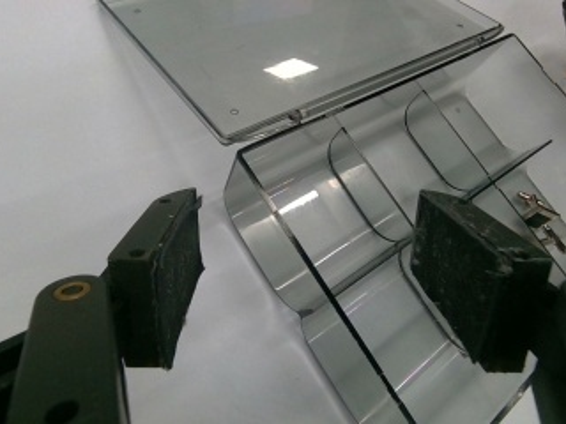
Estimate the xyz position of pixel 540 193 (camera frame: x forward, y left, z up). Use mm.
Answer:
(239, -157, 11)

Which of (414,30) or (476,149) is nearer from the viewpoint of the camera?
(476,149)

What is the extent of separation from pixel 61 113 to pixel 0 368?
13.8cm

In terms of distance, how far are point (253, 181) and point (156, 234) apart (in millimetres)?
56

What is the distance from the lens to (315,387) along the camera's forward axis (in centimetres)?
15.5

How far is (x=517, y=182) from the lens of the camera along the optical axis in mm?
235

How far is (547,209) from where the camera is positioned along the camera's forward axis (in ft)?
0.752

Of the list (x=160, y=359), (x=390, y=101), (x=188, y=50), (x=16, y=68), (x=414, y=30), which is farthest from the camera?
(x=414, y=30)

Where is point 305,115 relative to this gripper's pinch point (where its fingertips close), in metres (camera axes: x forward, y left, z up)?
(0.038, -0.003, 0.039)

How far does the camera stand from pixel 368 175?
0.662 feet

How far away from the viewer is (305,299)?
0.141 meters

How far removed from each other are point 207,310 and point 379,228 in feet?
0.300

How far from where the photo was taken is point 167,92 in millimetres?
186

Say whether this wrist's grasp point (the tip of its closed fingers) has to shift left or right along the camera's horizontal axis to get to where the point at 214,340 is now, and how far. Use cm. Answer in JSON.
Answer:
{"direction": "left", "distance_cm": 3.3}

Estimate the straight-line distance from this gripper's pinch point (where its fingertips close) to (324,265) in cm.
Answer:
6.8

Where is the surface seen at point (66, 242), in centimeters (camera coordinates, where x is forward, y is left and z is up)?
(14.8, 8.6, -1.2)

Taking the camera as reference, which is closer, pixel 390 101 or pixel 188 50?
pixel 188 50

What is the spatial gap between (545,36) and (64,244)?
36.7 centimetres

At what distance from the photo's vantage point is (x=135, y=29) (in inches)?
7.58

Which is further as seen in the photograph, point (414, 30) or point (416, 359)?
point (414, 30)

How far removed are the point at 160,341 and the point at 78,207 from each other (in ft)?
0.341

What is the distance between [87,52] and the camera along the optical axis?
0.181m

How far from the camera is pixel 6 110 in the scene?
159mm

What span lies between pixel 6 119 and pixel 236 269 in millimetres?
117

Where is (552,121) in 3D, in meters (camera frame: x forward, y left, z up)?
(0.214, -0.147, 0.050)

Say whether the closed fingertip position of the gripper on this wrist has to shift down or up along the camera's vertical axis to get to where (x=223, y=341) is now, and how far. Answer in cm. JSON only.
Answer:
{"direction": "down", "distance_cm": 5.0}

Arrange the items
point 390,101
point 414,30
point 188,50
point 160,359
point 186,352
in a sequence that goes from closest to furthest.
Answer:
point 160,359
point 186,352
point 188,50
point 390,101
point 414,30
